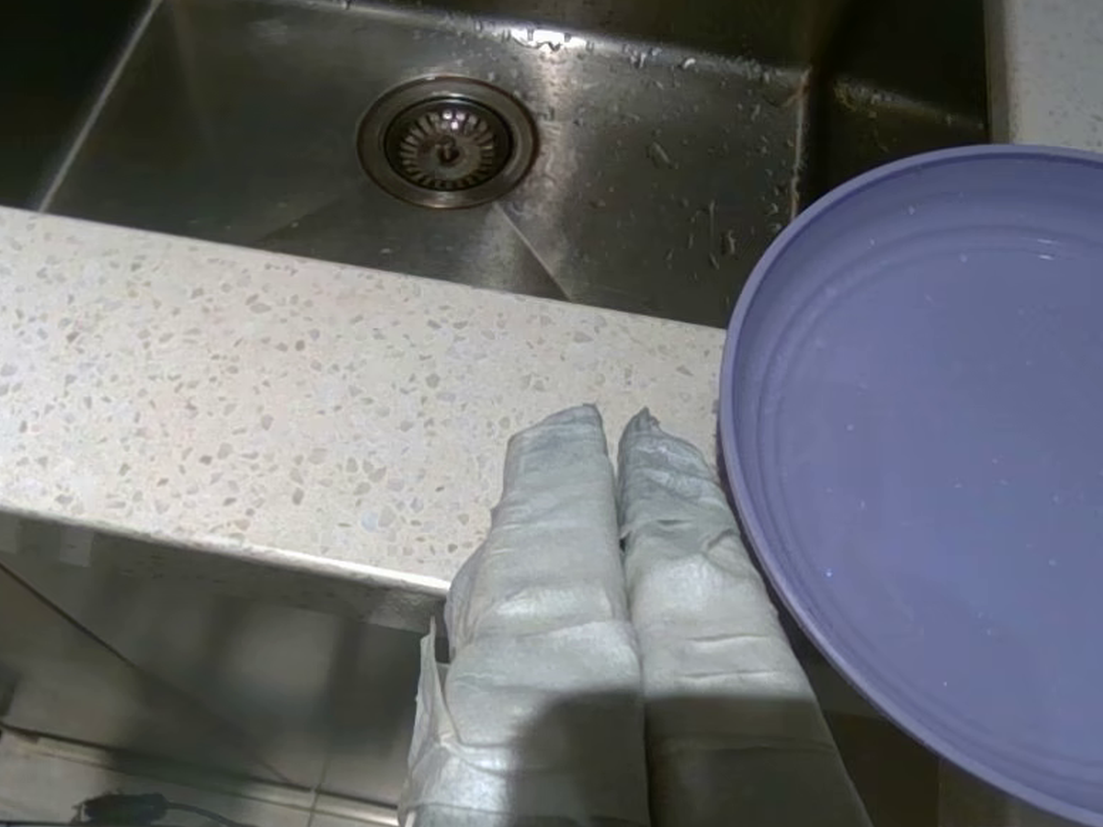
**For the drain to reach the lilac plate near <1073, 394>, which vertical direction in the image does it need to move?**
Down.

**The lilac plate near <1073, 394> is the target. Which way does the drain have to move in the image to reach it, right or left?**
Right.

**Is a gripper opening of 23 cm too small to fit around the drain?**
No.

**depth relative to the camera, the lilac plate near <1073, 394> vs the drain: farther or closer?**
Closer.

